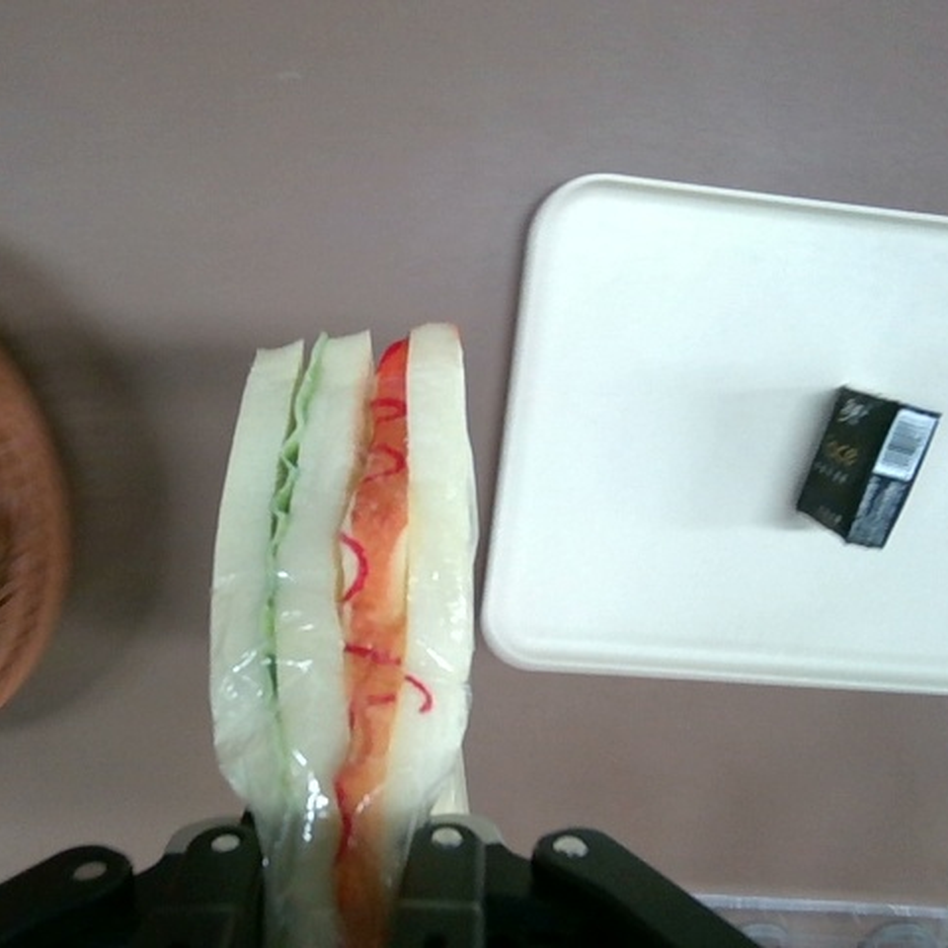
Suppose two grippers wait at opposite side edges of the image. Which one, right or left, has the shorter reach to the black box at (877, 439)?
[1] left
[2] right
[2]

To slide the black box at (877, 439) toward the centre of the photo, which side of it should you push on, left or right?
[1] right
[2] left
[1]

